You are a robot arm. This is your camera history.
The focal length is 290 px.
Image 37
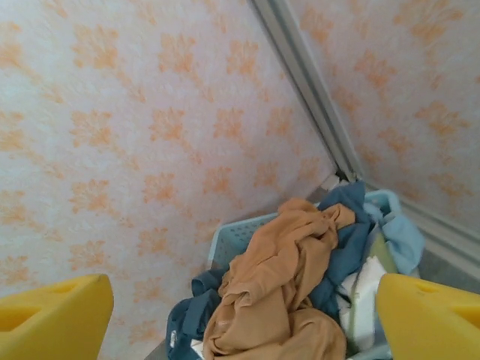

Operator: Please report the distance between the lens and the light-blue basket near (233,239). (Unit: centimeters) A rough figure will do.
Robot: approx. 51 centimetres
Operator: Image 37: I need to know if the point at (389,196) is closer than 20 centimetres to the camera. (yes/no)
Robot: no
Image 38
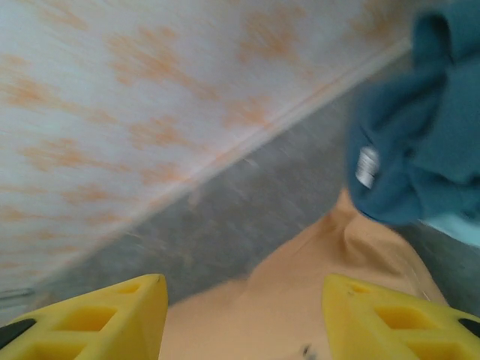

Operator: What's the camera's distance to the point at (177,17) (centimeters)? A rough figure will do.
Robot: approx. 19 centimetres
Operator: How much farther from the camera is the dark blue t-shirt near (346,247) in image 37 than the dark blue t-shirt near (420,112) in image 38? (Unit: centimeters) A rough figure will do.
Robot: 22 centimetres
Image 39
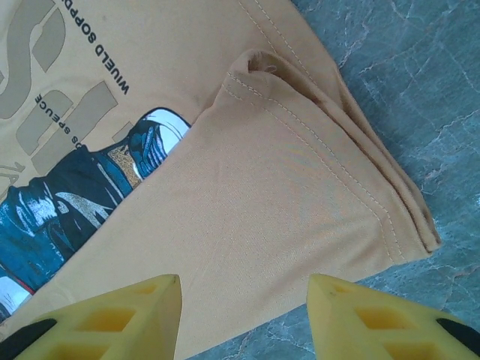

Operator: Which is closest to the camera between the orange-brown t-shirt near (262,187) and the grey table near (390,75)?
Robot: the grey table
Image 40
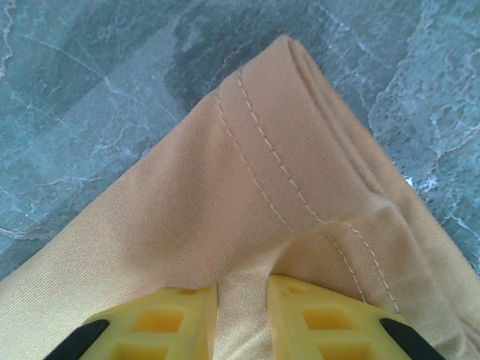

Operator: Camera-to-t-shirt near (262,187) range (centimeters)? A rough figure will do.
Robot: approx. 7 centimetres
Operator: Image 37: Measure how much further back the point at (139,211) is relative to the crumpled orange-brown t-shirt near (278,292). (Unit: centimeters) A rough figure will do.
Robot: approx. 13 centimetres
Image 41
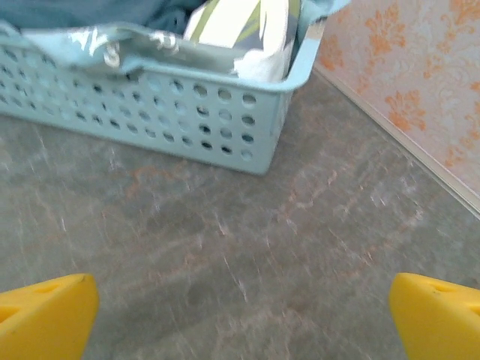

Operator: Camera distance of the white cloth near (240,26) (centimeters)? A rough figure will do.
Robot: approx. 18 centimetres
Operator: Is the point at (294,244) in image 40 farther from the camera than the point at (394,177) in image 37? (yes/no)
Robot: no
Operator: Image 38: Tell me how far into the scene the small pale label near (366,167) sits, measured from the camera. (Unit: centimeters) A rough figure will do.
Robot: approx. 16 centimetres
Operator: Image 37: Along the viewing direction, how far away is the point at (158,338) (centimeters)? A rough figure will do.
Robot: approx. 54 centimetres
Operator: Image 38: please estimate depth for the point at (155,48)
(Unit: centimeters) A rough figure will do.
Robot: approx. 20 centimetres
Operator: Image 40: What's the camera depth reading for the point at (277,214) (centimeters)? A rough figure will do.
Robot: approx. 7 centimetres
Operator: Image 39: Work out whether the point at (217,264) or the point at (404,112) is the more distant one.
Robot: the point at (217,264)
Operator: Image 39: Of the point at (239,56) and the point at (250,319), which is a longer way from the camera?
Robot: the point at (250,319)
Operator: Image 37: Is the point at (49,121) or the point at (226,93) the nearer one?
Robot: the point at (49,121)
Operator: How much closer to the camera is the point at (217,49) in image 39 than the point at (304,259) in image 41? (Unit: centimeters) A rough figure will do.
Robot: 4 centimetres
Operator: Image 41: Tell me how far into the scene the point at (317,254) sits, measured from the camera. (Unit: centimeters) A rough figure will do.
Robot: approx. 19 centimetres
